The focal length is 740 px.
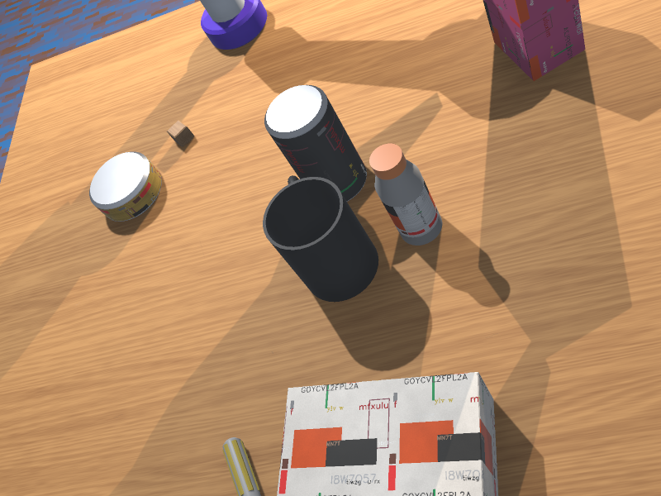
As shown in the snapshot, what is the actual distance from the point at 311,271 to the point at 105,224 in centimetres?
35.3

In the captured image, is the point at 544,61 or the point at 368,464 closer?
the point at 368,464

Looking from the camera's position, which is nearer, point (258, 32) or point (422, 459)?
point (422, 459)

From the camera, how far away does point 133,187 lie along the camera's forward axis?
876mm

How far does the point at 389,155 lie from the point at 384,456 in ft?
0.829

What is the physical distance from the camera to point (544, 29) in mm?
733

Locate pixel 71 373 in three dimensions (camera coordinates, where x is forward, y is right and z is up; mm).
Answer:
(807, -281, -136)

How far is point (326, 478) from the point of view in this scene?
57.1 centimetres

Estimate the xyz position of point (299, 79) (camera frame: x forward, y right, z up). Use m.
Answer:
(0.920, -0.038, 0.208)

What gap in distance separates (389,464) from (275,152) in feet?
1.402

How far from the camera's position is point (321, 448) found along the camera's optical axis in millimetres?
585

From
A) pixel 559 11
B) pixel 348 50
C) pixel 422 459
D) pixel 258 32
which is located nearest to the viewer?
pixel 422 459

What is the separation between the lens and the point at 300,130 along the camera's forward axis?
0.695 m

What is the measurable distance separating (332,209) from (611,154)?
0.267 metres

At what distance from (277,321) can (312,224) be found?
103 mm

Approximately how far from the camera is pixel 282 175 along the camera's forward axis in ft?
2.769

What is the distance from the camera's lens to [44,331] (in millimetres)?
857

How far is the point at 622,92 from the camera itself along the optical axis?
730 millimetres

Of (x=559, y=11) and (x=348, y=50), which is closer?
(x=559, y=11)

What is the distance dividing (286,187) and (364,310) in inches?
5.45

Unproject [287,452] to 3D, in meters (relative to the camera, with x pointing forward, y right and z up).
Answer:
(0.594, -0.034, -0.163)

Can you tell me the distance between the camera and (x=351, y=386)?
1.981ft

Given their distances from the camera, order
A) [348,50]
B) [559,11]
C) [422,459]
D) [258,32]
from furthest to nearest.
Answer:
[258,32] > [348,50] > [559,11] > [422,459]
